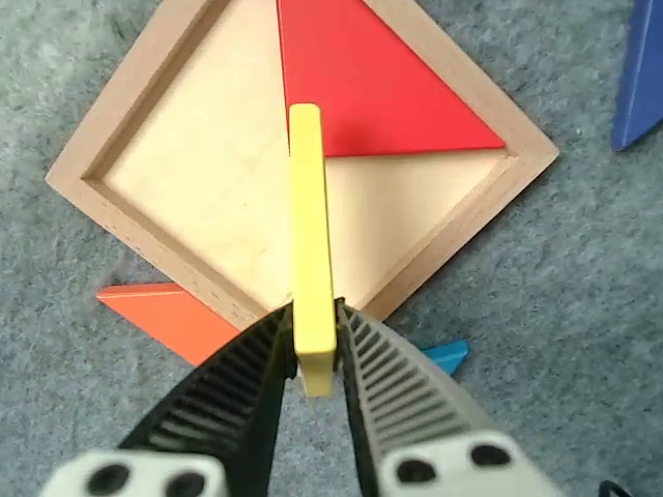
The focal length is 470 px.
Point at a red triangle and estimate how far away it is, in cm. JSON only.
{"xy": [383, 103], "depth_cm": 14.2}
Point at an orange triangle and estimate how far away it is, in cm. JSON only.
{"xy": [162, 310], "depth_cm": 17.1}
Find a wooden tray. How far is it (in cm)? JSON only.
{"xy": [176, 159], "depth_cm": 15.9}
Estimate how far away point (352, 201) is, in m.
0.16
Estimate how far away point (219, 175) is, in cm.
16.0
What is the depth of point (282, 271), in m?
0.17
